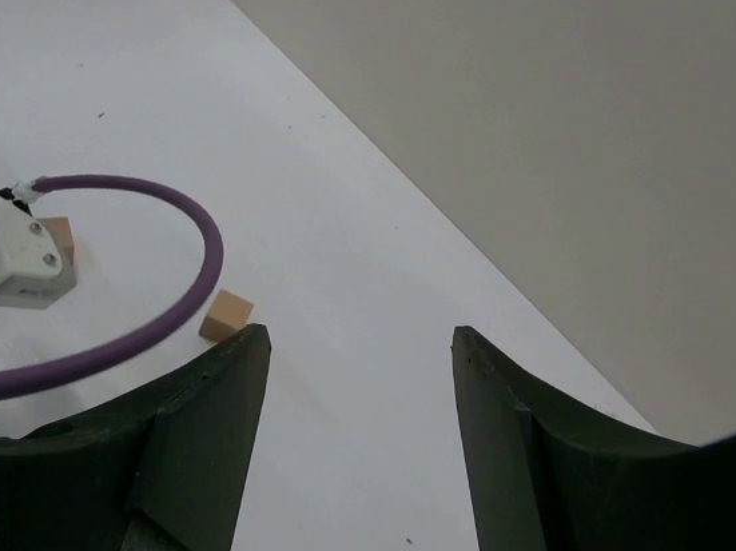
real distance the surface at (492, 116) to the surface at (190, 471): 56.4 centimeters
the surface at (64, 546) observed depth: 6.0 centimeters
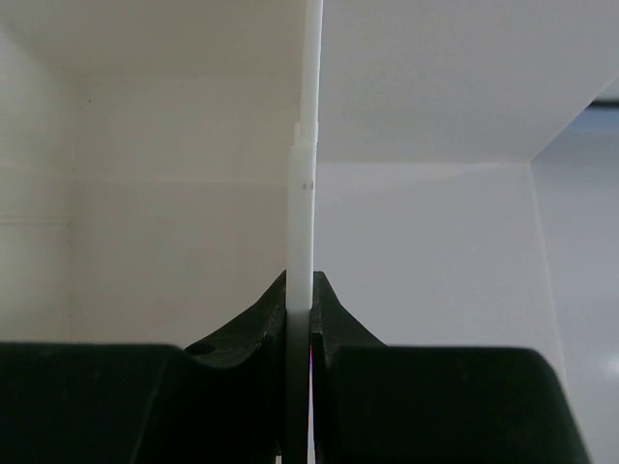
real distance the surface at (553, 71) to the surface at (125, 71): 47.4 centimeters
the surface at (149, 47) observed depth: 18.3 centimeters
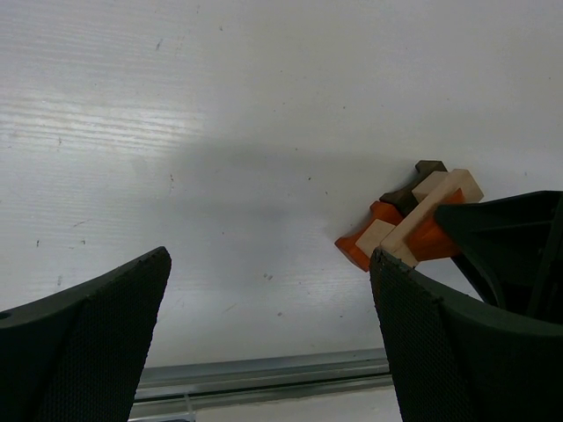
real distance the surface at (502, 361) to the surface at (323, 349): 30.8 centimeters
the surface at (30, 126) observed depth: 24.8 centimeters
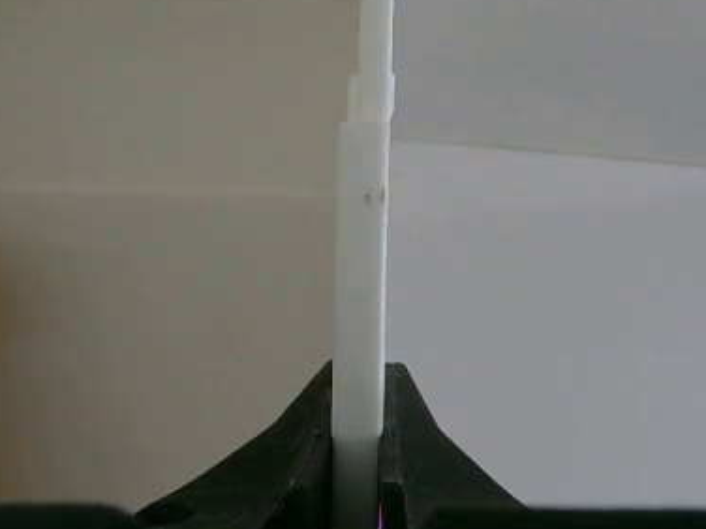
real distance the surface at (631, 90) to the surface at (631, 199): 12.6 centimeters
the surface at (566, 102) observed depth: 59.7 centimeters
